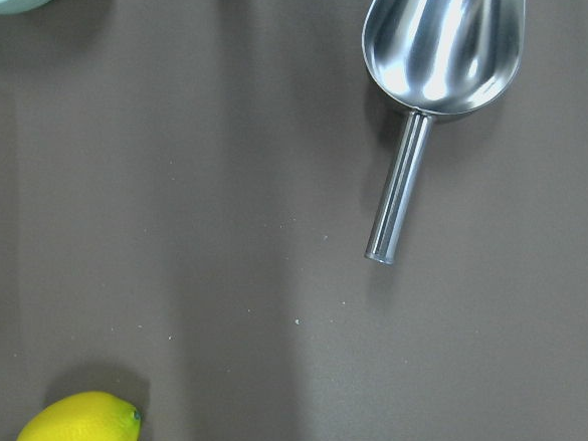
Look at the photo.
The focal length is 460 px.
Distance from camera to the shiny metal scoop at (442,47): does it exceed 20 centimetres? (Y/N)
Y
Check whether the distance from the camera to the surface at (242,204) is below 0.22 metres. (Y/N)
N
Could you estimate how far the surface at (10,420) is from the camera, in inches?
Roughly 14.4 inches from the viewpoint.
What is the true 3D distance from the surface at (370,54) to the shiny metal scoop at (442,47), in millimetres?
Straight line: 53 millimetres.
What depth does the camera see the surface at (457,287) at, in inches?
That's 13.0 inches.
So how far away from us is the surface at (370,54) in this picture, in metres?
Around 0.291 metres.
